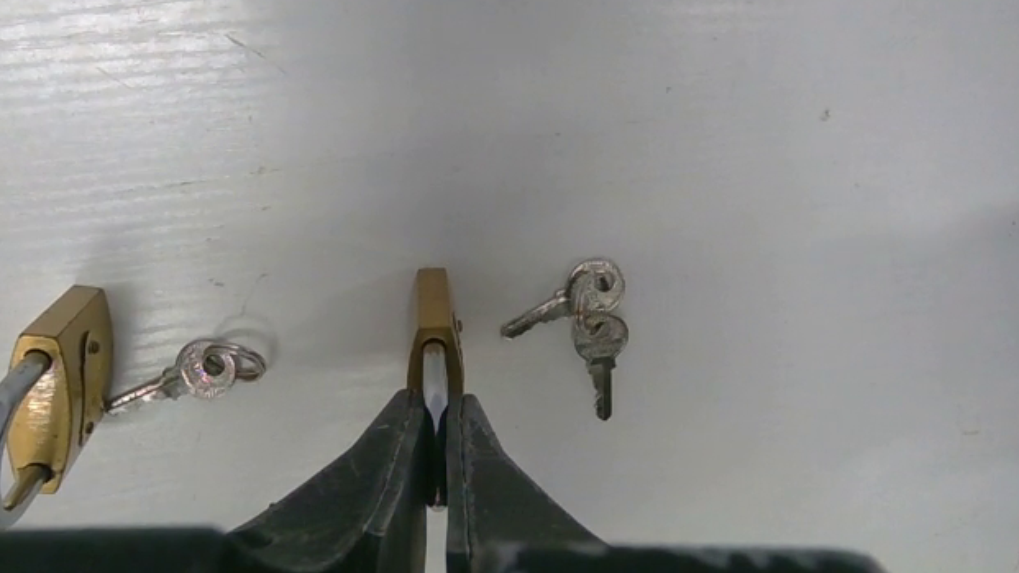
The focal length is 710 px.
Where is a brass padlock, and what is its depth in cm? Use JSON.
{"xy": [58, 416], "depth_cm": 14.5}
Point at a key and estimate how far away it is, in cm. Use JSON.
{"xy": [598, 329], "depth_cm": 19.1}
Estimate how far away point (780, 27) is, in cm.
17.1
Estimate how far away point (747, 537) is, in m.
0.23
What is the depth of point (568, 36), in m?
0.16
